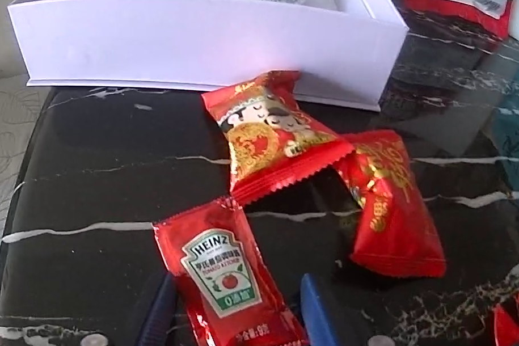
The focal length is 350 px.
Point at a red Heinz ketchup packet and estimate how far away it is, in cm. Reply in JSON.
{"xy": [242, 321], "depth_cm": 11.2}
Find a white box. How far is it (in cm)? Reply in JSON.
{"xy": [75, 34], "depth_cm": 16.4}
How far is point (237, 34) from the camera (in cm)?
16.5
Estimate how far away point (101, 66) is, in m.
0.182
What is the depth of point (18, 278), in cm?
12.2
